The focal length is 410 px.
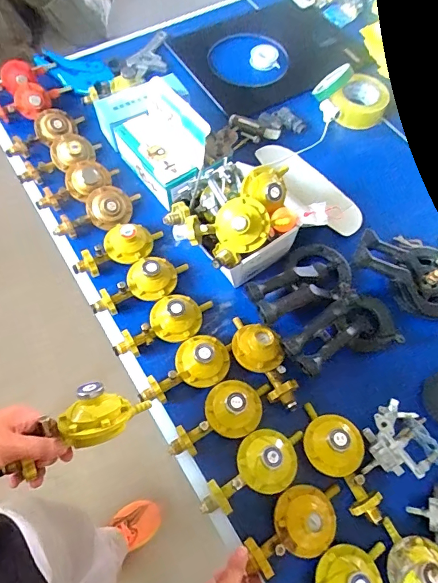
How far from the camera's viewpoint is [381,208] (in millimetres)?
923

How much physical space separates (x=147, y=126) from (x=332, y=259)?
1.493 ft

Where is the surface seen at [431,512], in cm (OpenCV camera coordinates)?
(29.5, 30.7, 57.1)

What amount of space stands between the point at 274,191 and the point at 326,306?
0.678ft

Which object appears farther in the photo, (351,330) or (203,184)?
(203,184)

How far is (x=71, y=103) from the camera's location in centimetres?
95.3

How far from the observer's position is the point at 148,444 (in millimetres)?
1318

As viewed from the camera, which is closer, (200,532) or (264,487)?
(264,487)

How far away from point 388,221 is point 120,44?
0.840 m

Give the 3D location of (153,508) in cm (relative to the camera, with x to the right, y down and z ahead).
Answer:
(-19.3, 63.9, 121.0)

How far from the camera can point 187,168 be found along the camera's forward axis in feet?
2.521

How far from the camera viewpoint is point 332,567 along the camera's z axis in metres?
0.523

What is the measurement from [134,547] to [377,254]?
1051mm

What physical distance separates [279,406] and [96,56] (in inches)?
38.00

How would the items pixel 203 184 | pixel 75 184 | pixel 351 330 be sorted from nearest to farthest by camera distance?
pixel 351 330
pixel 203 184
pixel 75 184

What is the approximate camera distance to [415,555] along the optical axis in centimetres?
52.9

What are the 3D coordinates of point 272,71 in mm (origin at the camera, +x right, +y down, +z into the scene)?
(143, -590, 1100)

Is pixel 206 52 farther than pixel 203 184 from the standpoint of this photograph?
Yes

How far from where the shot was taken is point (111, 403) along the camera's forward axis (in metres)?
0.480

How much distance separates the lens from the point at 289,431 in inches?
25.21

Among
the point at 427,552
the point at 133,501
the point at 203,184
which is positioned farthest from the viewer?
the point at 133,501

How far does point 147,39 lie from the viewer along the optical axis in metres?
1.101

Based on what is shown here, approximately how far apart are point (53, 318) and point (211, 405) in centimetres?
128.4
